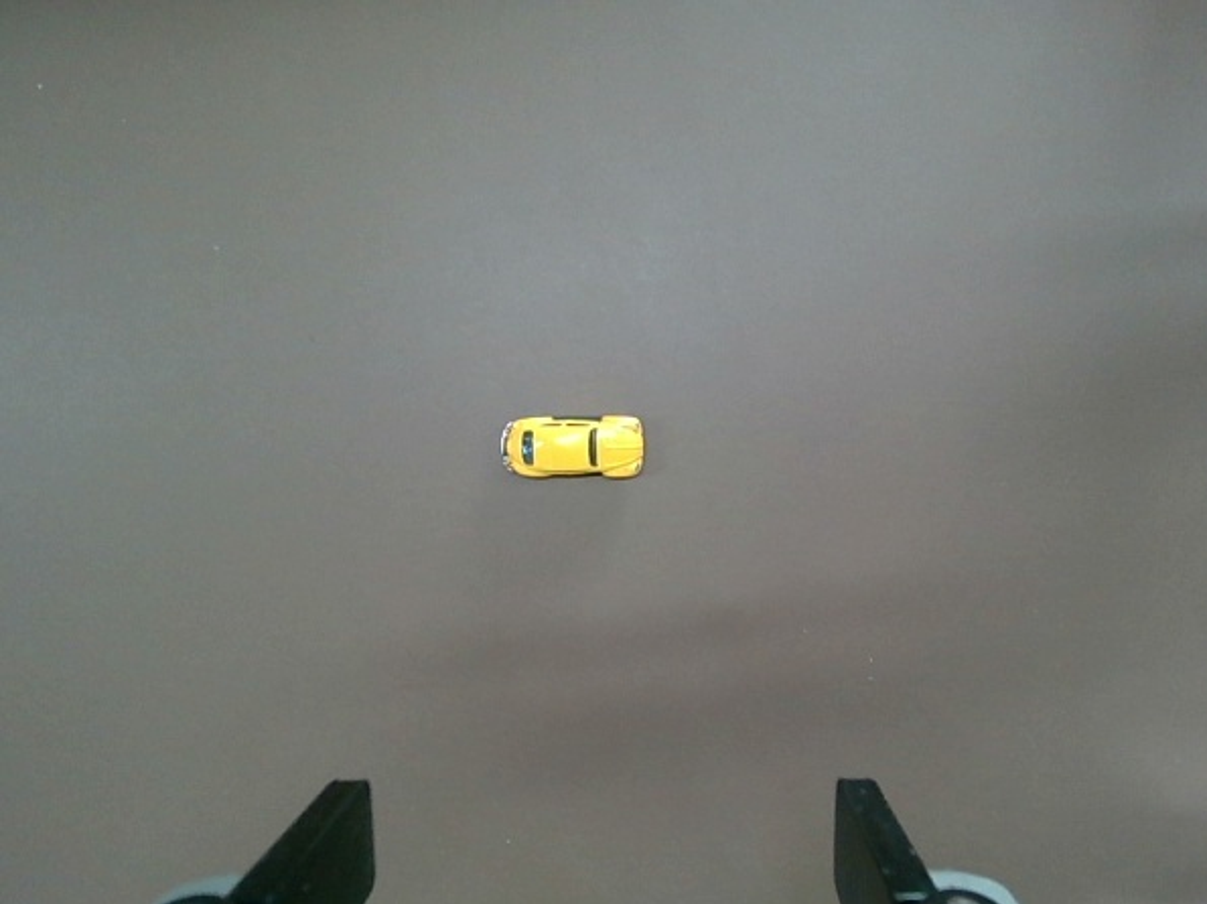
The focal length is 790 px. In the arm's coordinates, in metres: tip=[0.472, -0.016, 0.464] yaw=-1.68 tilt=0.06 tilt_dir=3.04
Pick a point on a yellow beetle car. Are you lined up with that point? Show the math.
Yellow beetle car: at (538, 444)
Spot straight below the gripper: (642, 484)
Offset right in the picture ≈ -0.076 m
Offset up in the picture ≈ 0.037 m
Picture right, in the arm's axes = (cos(yaw), sin(yaw)) = (cos(-1.68), sin(-1.68)) = (-0.109, -0.994)
Picture up, in the arm's axes = (-sin(yaw), cos(yaw)) = (0.994, -0.109)
Move = offset right · picture right + offset up · picture up = -0.076 · (-0.109, -0.994) + 0.037 · (0.994, -0.109) = (0.045, 0.072) m
Target = tip + move = (0.472, -0.016) + (0.045, 0.072) = (0.517, 0.056) m
Length of the move = √(0.045² + 0.072²) = 0.085 m
Lined up (within 0.02 m)? 0.085 ≥ 0.02, so no
